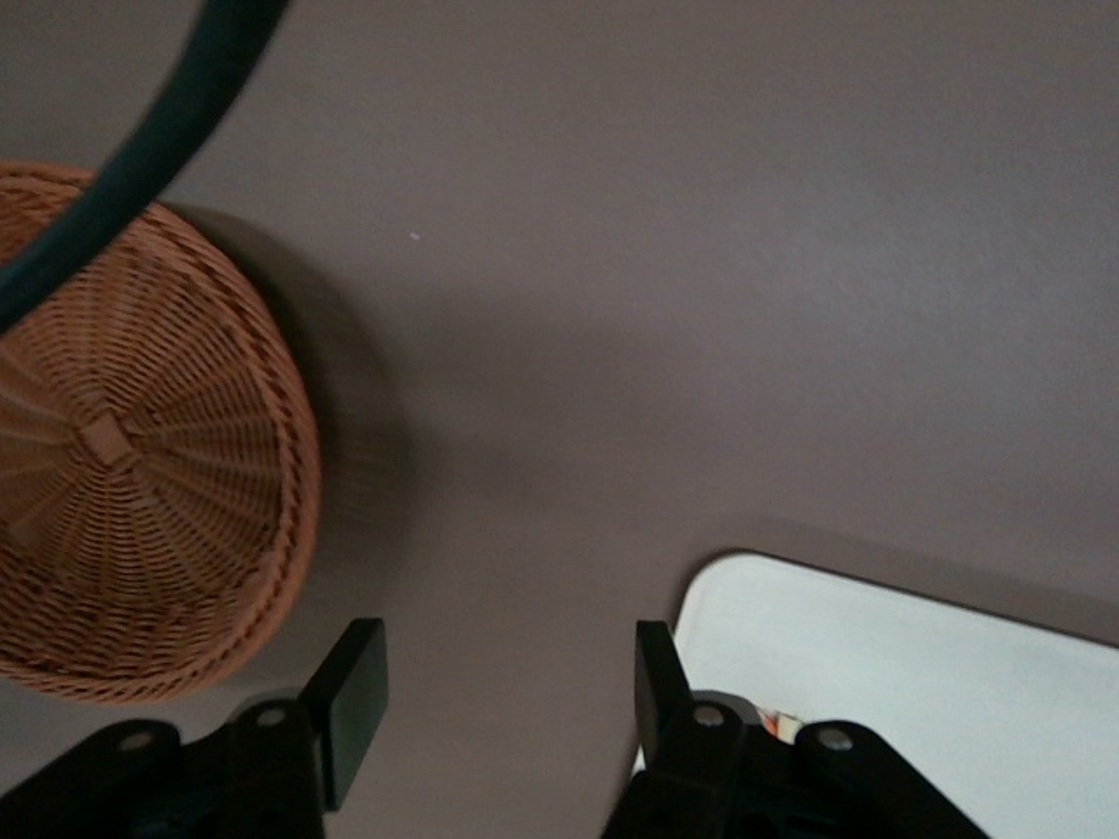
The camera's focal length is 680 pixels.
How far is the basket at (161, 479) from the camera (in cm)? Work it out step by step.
Actual span ~ 26.4 cm
Edges: (159, 207), (159, 698)
Span in the image = 698 - 207 = 491 px
Depth = focal length * actual span / span in the image = 680 * 26.4 / 491 = 36.6 cm
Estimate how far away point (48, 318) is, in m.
0.383
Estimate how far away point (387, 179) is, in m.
0.357
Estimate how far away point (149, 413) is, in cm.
38.3
